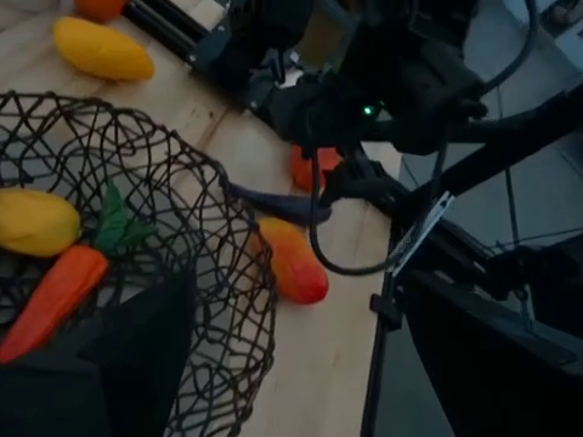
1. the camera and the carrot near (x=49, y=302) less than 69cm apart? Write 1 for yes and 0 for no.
1
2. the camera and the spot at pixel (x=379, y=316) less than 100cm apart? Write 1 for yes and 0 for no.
1
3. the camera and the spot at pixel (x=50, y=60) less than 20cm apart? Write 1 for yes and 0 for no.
0
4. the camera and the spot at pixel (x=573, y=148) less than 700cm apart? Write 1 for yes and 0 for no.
1
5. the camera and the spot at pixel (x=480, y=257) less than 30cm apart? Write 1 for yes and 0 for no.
0
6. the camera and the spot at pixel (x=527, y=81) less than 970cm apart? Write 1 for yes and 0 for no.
1
